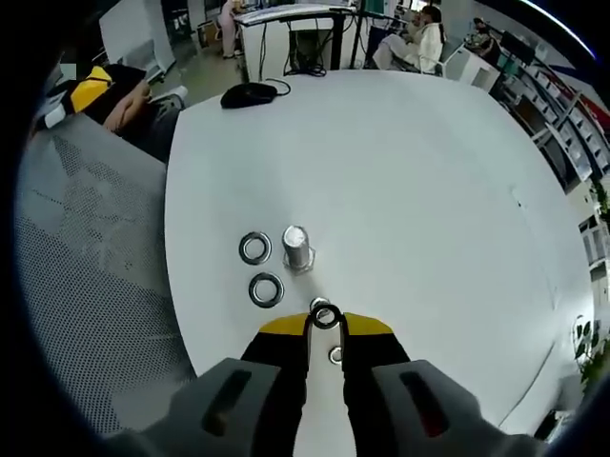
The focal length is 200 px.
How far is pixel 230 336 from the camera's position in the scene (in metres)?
0.167

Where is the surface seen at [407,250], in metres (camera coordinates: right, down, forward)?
(0.100, 0.027, 0.212)

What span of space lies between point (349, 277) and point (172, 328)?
229mm

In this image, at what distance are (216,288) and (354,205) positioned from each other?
181 mm

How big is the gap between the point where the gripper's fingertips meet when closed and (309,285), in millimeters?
69

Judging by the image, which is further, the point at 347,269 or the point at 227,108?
the point at 227,108

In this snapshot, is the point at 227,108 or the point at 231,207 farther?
the point at 227,108

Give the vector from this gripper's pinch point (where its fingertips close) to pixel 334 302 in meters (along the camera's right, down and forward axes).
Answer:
(0.003, 0.019, 0.060)

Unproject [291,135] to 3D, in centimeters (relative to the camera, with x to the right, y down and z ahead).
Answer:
(-4.3, -13.7, 27.8)

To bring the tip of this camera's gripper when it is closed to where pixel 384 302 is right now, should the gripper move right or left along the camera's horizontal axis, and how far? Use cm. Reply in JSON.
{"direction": "right", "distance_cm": 5.5}

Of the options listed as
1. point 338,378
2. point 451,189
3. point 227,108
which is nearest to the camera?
point 338,378

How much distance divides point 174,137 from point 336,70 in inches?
16.03

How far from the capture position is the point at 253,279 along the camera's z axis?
192 mm

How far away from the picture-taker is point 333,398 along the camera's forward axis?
145 millimetres

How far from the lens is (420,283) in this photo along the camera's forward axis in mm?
197

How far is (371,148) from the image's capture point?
274 mm

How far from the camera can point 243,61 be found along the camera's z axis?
2.058 metres

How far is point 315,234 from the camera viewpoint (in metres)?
0.216

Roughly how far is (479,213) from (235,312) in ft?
1.167

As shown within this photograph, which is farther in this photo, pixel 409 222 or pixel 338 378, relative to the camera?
pixel 409 222

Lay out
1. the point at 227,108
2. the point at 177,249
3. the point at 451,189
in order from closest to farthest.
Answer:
the point at 177,249 → the point at 451,189 → the point at 227,108

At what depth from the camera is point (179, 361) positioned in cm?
15.6

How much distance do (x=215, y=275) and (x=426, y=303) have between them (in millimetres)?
232

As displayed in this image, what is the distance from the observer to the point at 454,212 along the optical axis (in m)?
0.236

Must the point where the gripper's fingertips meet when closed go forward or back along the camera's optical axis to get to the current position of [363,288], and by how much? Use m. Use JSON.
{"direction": "forward", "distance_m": 0.066}

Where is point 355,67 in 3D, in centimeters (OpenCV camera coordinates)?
(36.3, -163.9, 155.9)

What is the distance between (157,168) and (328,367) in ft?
1.221
